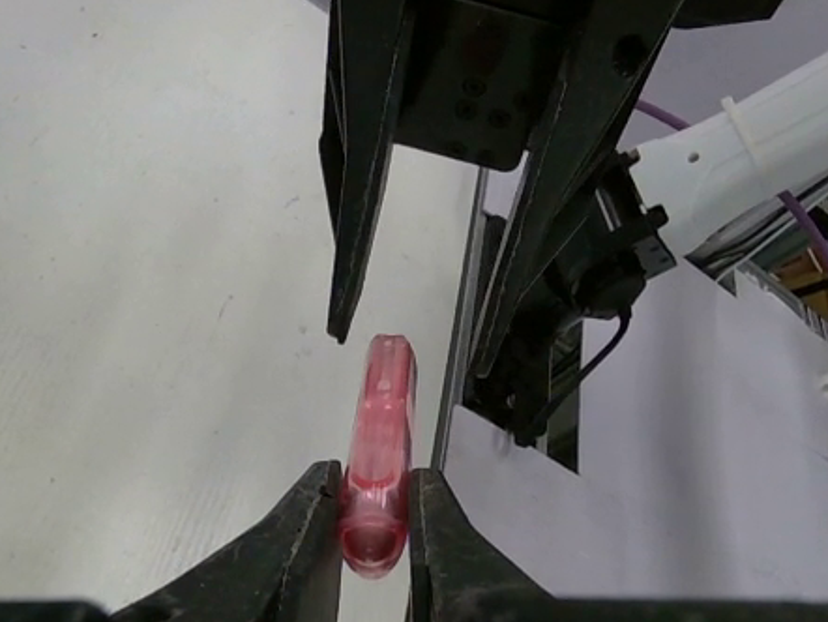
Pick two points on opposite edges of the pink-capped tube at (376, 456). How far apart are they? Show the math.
Real span ~ 1.1 cm
Opposite edges: (351, 455), (409, 458)
Span in the image = sqrt((409 - 351)**2 + (458 - 455)**2) = 58 px
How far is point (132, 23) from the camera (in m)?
0.497
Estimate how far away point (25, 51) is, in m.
0.436
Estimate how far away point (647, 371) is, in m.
0.673
